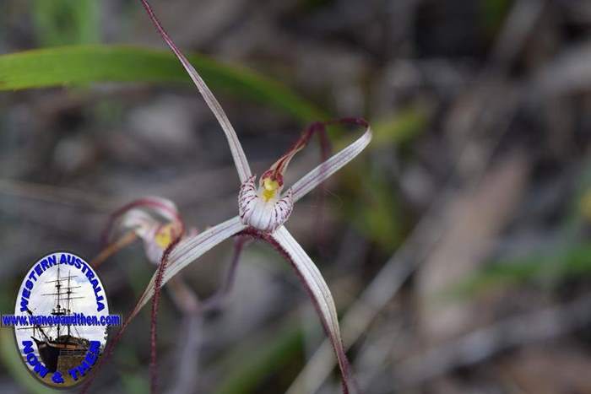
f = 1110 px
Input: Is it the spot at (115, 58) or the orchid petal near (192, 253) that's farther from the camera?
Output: the spot at (115, 58)
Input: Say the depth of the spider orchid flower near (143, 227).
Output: 0.255 m
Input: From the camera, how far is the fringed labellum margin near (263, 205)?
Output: 0.231 m
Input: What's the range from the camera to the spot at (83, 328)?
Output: 0.227 m
